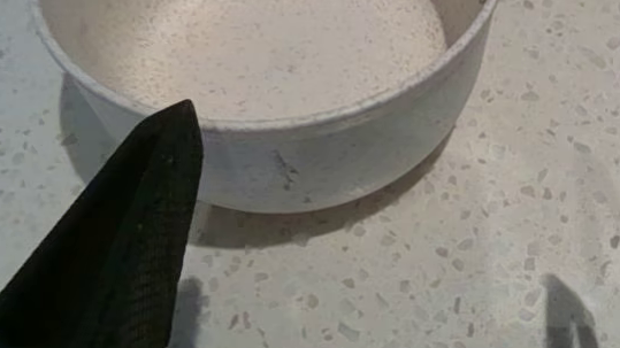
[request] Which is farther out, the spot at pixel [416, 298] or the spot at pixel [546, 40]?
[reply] I think the spot at pixel [546, 40].
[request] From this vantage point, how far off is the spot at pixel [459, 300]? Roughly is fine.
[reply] 7 inches or so.
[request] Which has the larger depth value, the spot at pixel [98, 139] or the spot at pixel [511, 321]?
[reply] I think the spot at pixel [98, 139].
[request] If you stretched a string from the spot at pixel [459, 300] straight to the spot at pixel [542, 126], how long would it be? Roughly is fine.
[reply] My estimate is 2 inches.
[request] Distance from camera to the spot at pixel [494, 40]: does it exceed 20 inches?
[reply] no
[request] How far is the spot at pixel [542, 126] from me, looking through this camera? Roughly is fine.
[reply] The camera is 8 inches from the spot at pixel [542, 126].
